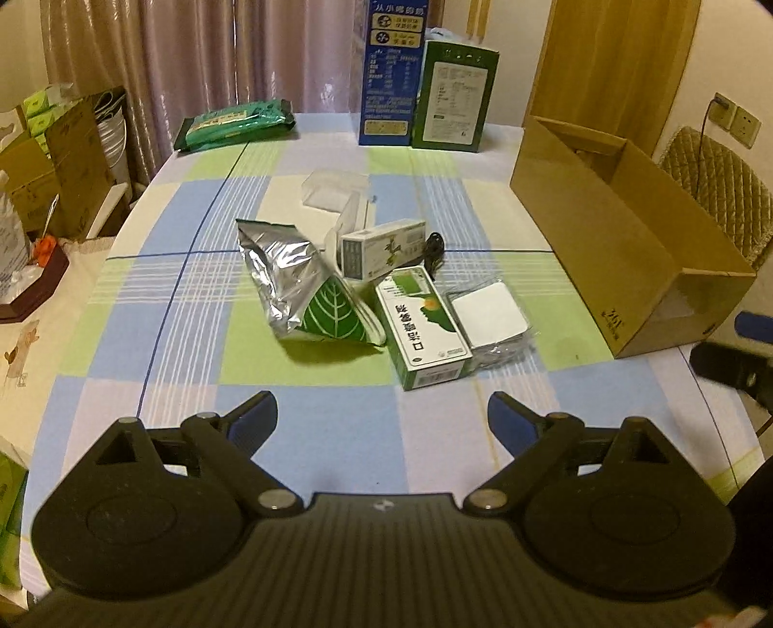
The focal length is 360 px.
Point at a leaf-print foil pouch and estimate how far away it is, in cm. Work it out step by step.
Pixel: (304, 295)
Edge pixels: (266, 319), (329, 265)
Size in the image = √((329 − 266)² + (319 − 265)²) = 83 px
Real size ≈ 7.1 cm
Distance = focal length × real size / size in the image = 360 × 7.1 / 83 = 30.8 cm
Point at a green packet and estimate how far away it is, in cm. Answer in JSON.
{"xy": [253, 121], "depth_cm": 53.4}
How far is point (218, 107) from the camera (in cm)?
123.6
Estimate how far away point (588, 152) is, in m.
0.478
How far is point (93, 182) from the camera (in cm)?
88.9
